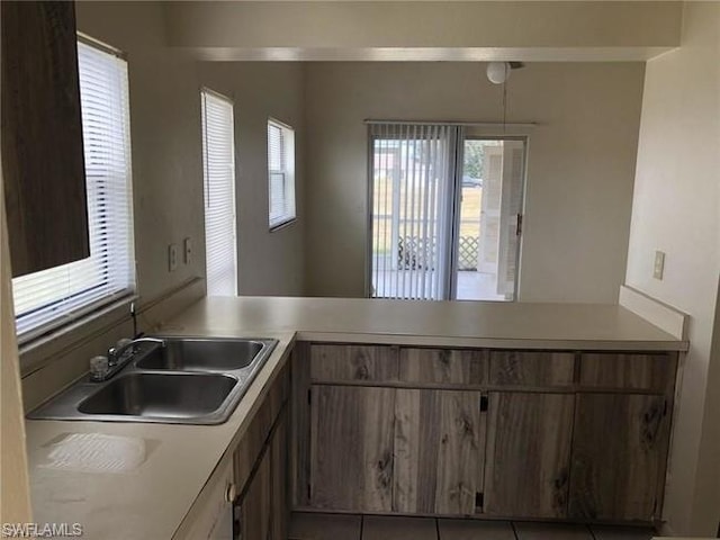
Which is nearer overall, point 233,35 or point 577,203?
point 233,35

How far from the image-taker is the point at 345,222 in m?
6.48

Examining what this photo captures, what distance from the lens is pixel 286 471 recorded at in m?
2.30

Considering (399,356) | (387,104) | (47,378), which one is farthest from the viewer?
(387,104)

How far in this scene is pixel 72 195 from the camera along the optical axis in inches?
32.6

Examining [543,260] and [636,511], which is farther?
[543,260]

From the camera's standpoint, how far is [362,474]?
2469 millimetres

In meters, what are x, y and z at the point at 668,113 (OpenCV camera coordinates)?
(1.32, -0.67, 2.47)

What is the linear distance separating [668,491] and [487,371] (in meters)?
0.91

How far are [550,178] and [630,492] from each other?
434 centimetres

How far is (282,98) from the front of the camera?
5090 mm

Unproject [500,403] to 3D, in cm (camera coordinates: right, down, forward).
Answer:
(58, 55, 238)

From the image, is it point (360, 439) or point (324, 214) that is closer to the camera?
point (360, 439)

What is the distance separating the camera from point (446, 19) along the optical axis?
2.36 m

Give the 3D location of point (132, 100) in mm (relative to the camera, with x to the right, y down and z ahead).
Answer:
(-819, -608, 2078)

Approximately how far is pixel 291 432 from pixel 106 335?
2.87 ft

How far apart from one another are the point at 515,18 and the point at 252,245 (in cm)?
244

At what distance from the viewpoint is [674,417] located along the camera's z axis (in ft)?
7.72

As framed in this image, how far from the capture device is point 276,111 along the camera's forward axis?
483cm

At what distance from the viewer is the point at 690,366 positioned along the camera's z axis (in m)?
2.26

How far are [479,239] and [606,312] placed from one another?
3.86 m

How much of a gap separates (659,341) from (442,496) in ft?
3.58

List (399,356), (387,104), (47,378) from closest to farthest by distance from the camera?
(47,378) < (399,356) < (387,104)
